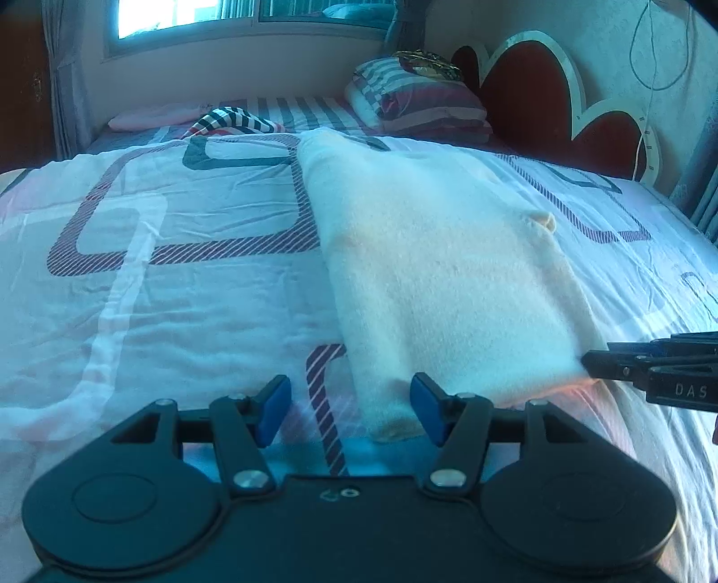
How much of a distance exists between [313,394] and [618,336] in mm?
253

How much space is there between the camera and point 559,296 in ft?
0.658

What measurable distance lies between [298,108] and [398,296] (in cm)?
154.9

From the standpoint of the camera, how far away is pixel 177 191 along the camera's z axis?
0.896 feet

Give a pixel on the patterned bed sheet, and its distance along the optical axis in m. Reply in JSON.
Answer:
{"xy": [179, 313], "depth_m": 0.176}

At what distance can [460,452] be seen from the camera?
7.0cm

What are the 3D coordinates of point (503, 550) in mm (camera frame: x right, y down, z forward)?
(25, 40, 39)

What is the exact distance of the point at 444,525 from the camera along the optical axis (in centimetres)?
4.8

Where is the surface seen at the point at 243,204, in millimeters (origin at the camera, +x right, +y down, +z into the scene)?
(-93, -87, 269)

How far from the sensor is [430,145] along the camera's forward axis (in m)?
0.433

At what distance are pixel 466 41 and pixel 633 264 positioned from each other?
6.053ft

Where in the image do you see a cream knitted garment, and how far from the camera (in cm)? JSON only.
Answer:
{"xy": [449, 278], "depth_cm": 19.3}

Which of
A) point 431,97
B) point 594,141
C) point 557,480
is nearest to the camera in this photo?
point 557,480

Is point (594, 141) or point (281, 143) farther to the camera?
point (594, 141)

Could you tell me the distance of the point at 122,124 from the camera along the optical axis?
3.700 feet

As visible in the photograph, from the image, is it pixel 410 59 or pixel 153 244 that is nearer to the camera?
pixel 153 244

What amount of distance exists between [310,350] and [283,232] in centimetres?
11.2

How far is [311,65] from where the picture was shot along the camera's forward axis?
146.8cm

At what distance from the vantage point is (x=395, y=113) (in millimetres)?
1184
